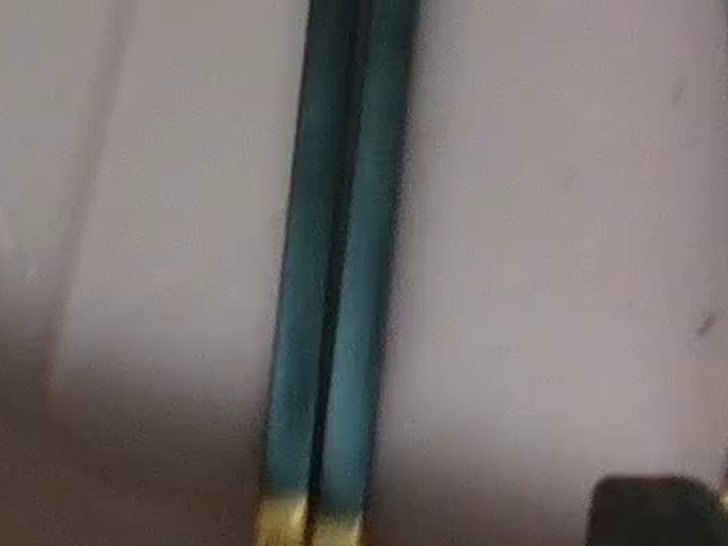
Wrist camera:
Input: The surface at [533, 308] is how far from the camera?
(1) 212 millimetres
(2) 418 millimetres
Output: 1
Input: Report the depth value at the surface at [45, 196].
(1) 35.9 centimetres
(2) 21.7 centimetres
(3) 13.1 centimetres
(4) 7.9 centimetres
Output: 2
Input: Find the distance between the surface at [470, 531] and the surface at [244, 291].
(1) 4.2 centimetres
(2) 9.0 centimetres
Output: 1
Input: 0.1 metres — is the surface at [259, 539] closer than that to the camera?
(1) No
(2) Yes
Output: 1
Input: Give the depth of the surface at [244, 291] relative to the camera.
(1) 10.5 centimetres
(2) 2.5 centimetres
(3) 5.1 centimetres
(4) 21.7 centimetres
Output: 4
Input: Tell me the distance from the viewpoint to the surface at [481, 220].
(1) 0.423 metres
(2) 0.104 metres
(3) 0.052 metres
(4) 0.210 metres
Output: 4
